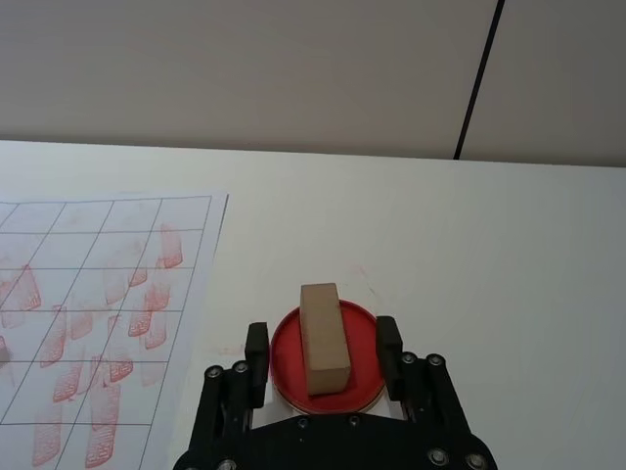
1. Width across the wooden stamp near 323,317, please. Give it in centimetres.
2.0 centimetres.
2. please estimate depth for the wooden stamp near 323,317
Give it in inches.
7.2 inches.
